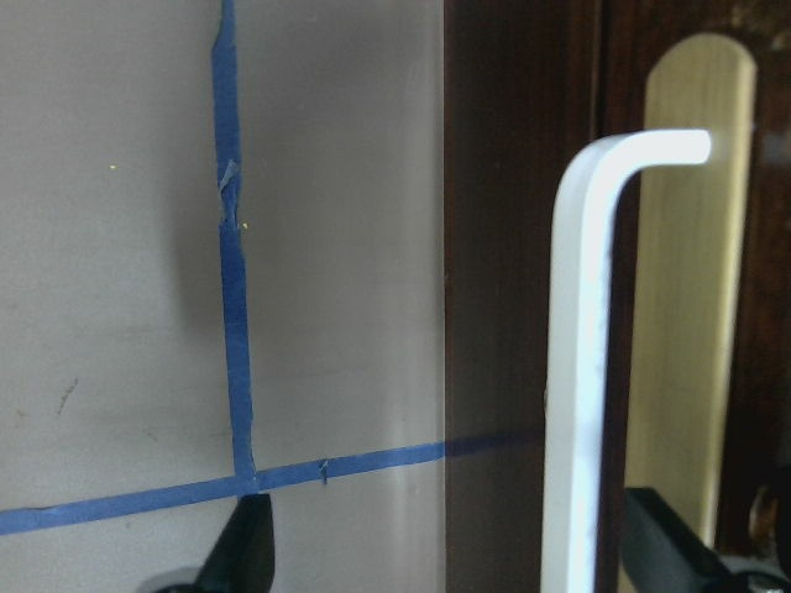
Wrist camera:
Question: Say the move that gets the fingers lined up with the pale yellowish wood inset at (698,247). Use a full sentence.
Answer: For the TCP to aim directly at the pale yellowish wood inset at (698,247), the required in-plane correction is 5.5cm to the right and 7.2cm up.

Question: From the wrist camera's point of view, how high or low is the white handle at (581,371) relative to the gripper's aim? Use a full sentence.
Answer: In the gripper frame, the vertical correction needed to align with the white handle at (581,371) is 4.4cm up.

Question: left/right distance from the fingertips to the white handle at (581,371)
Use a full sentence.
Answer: The side offset from the fingertips to the white handle at (581,371) works out to 2.9cm to the right.

